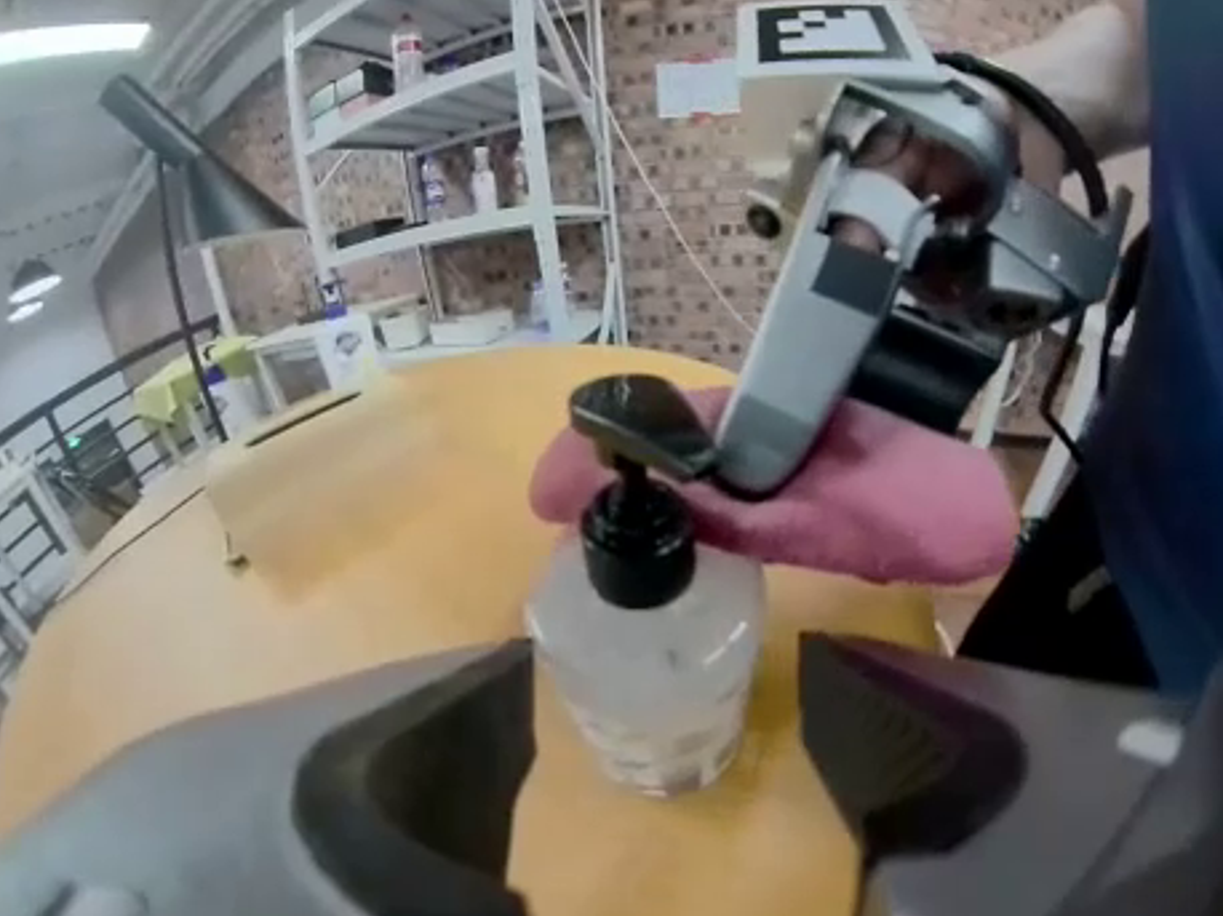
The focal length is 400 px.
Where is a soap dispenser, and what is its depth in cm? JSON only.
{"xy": [644, 620], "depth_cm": 9.2}
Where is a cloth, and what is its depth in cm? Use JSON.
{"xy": [887, 503], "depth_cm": 9.5}
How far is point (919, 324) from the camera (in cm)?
14.1
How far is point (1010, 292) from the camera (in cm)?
9.8
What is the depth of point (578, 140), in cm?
132.0
